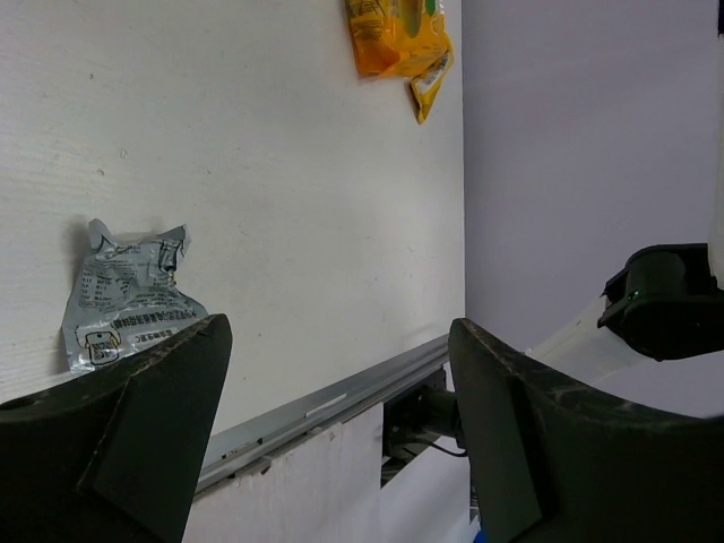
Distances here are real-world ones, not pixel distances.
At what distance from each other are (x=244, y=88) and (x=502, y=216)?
60.5cm

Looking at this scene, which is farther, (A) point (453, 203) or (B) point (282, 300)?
(A) point (453, 203)

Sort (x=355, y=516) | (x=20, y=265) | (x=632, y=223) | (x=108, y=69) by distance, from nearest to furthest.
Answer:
(x=20, y=265) → (x=108, y=69) → (x=355, y=516) → (x=632, y=223)

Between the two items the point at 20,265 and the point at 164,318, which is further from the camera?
the point at 164,318

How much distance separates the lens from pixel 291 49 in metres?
0.406

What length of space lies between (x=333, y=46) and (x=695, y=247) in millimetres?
396

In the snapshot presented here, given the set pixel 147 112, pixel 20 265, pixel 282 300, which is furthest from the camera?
pixel 282 300

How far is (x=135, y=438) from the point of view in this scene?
8.7cm

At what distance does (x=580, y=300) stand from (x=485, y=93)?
420 millimetres

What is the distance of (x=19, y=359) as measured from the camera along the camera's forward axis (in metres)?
0.229

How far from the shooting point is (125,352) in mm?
260

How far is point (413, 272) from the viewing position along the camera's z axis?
0.634m

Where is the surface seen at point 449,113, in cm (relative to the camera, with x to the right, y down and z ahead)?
(16.3, -27.5, 75.0)

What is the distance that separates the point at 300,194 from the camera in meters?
0.420

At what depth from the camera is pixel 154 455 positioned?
0.095 m

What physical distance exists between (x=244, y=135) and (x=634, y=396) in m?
0.760

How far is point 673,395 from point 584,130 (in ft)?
1.530

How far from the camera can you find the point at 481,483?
11.1 centimetres

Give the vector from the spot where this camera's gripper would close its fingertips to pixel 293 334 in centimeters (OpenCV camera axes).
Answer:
(-5.0, 3.8, 26.5)

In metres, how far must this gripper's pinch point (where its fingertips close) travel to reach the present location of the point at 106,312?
0.174

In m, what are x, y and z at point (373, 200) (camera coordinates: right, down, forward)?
(0.025, -0.091, 0.538)

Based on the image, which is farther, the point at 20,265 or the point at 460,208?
the point at 460,208

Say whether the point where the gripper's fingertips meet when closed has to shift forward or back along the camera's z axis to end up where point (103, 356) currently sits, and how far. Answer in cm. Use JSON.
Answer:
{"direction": "forward", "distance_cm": 10.3}

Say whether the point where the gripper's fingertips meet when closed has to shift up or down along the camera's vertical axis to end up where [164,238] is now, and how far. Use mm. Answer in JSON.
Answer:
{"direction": "up", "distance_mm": 41}

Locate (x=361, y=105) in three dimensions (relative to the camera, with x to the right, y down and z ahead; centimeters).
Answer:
(0.9, -19.5, 50.8)

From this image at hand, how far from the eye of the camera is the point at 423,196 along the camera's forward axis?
2.170 ft

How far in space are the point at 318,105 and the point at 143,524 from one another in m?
0.414
